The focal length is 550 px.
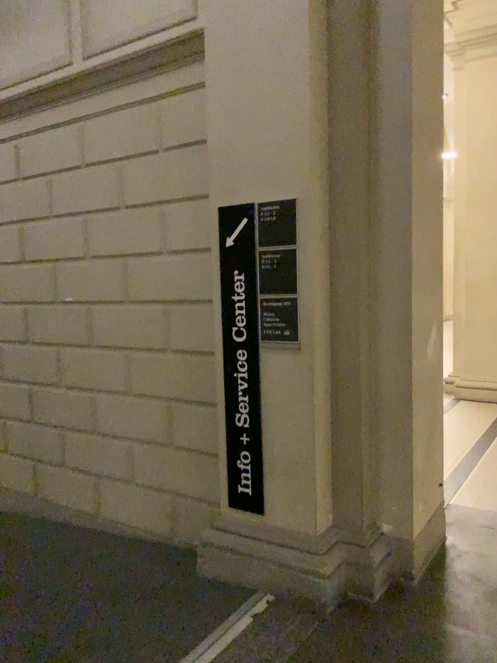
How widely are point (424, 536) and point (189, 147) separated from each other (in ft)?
7.67

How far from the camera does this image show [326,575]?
248cm

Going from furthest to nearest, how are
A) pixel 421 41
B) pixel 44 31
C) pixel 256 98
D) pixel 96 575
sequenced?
pixel 44 31
pixel 96 575
pixel 421 41
pixel 256 98

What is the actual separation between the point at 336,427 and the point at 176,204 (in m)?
1.46

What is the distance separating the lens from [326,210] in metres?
2.52

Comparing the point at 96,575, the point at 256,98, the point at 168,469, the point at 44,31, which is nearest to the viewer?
the point at 256,98

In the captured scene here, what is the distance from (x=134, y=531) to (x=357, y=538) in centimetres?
147

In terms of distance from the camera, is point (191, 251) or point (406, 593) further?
point (191, 251)

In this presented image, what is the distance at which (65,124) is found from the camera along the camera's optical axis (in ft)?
11.4

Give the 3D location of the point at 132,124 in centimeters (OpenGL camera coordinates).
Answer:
(-66, 115, -316)

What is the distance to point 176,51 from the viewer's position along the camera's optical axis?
2.92 m

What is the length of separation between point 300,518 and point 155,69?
8.10 ft

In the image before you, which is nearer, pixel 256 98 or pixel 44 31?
pixel 256 98

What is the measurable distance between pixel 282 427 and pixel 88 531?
1768 millimetres

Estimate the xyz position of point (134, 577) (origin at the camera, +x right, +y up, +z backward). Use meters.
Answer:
(-0.58, -1.31, -2.83)

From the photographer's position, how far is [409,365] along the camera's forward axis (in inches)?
100

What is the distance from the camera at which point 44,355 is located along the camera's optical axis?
376 centimetres

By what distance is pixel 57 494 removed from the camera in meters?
3.83

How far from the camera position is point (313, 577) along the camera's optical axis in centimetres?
247

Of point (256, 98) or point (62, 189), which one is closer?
point (256, 98)

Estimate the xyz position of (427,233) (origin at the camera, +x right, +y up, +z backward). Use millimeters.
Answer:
(835, 423, -2555)

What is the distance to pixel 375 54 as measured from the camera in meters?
2.50

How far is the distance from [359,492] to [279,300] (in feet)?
3.34
